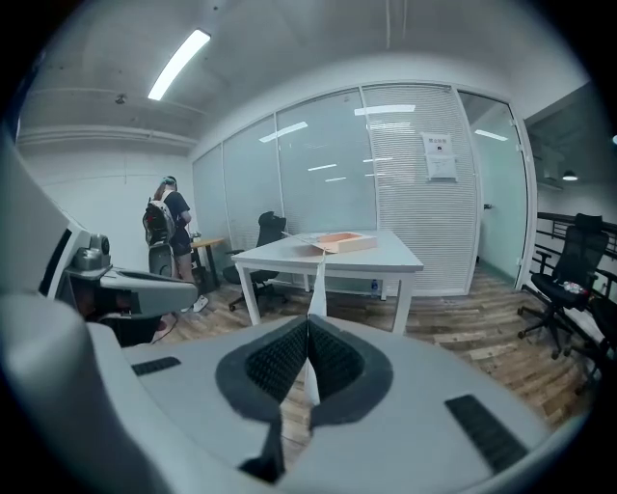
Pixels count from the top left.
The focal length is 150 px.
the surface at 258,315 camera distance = 3 feet
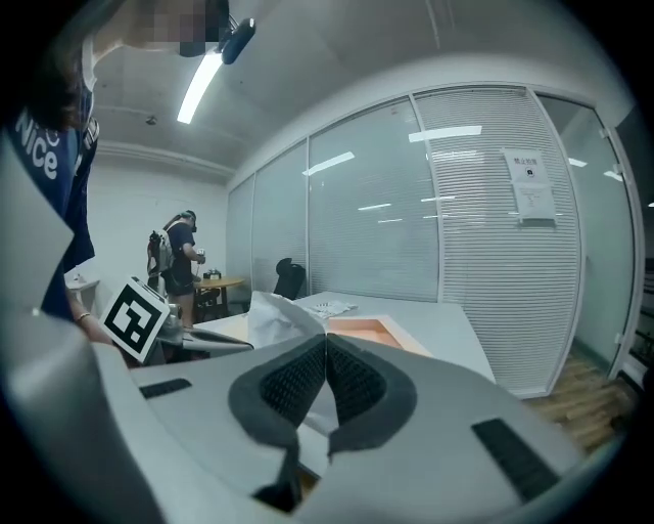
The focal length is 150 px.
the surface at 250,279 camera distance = 7 feet
